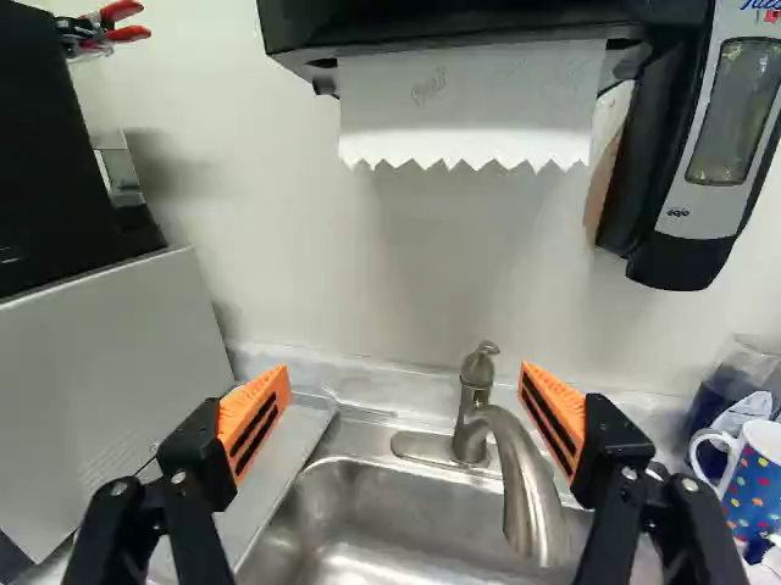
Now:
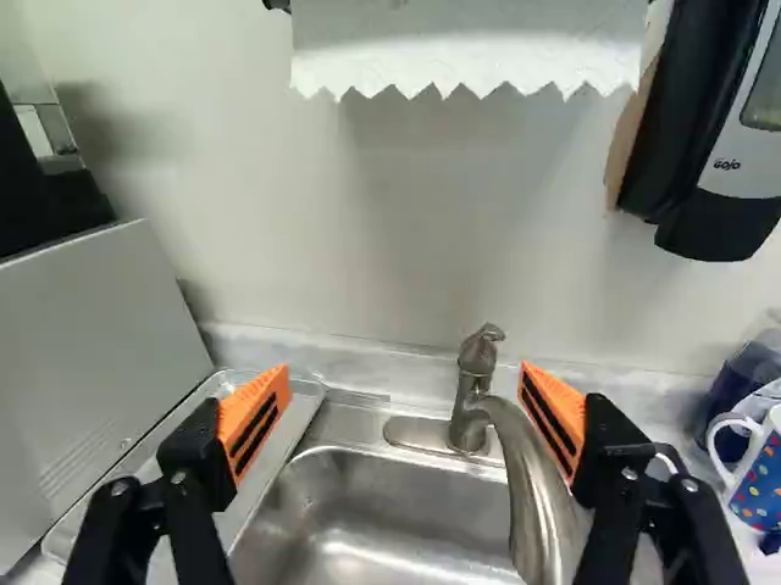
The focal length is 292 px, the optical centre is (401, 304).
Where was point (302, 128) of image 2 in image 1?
[331, 176]
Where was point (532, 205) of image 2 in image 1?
[524, 242]
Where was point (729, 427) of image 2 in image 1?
[708, 441]
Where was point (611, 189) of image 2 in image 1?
[590, 230]
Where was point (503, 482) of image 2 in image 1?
[502, 493]
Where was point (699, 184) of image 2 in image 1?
[657, 228]
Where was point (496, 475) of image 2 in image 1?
[496, 487]
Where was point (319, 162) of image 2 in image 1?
[343, 204]
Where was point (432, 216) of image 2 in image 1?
[438, 249]
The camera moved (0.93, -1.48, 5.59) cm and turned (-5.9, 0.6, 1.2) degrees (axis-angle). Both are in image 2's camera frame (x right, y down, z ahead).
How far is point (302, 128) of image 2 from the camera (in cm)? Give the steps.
In image 1: (331, 176)
Lens distortion: small
Corrected for the turn = (331, 176) rotated by (5.9, -0.6, -1.2) degrees = (321, 140)
Parallax in x = 321 − 302 = 19 px
Pixels from centre = 321 − 401 = -80 px
Depth = (focal length × move right − pixels from centre × move ahead) / parallax = (292 × 0.93 − (-80) × 5.59) / 19 = (271.56 − (-447.2)) / 19 = 718.76 / 19 = 37.8 cm
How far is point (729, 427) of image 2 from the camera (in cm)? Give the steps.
In image 1: (708, 441)
Lens distortion: too large to triangulate
Estimated depth ≈ 36.2 cm
